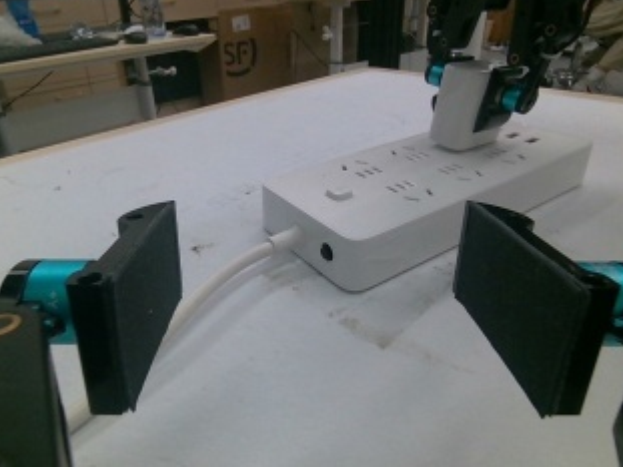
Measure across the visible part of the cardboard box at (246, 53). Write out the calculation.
Physical size ≈ 58.9 cm
Opposite edges: (201, 58), (289, 50)
Size in the image = √((289 - 201)² + (58 - 50)²) = 88 px
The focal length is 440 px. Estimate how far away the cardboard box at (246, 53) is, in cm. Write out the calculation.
Depth = focal length × physical size / size in the image = 440 × 58.9 / 88 = 294.5 cm
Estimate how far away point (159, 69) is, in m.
1.949
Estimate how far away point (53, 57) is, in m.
1.315
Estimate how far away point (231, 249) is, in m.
0.245
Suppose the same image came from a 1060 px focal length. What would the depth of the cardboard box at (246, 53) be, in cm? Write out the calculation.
Depth = focal length × physical size / size in the image = 1060 × 58.9 / 88 = 709.5 cm
